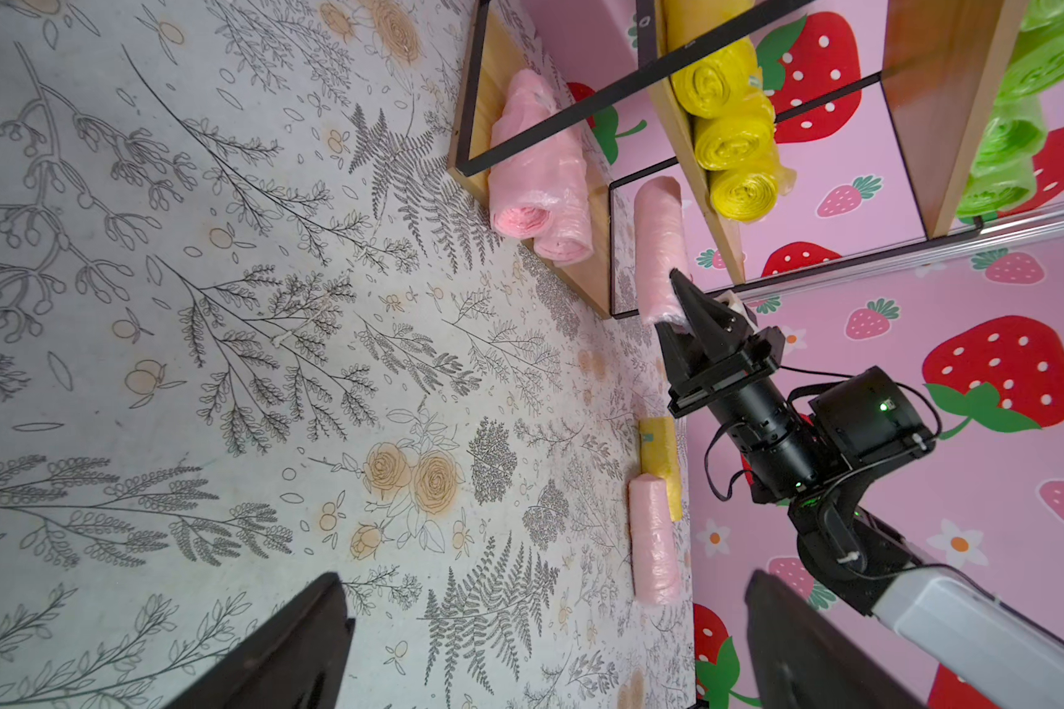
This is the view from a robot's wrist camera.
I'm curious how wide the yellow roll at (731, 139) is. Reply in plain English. To fit around the yellow roll at (731, 139), the fingers should spread 37mm.
